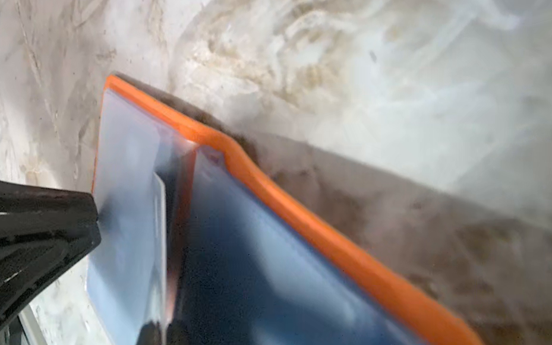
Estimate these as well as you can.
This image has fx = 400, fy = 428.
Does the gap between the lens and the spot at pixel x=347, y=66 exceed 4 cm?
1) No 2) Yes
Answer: 2) Yes
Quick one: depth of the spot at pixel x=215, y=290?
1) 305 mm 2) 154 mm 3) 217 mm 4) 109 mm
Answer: 4) 109 mm
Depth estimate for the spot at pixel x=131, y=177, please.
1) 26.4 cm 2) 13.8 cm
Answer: 2) 13.8 cm
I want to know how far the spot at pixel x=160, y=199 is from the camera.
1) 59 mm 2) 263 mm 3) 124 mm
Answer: 3) 124 mm
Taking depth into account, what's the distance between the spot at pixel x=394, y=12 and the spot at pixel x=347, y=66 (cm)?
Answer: 1.3 cm
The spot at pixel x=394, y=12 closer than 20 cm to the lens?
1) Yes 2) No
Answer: 1) Yes
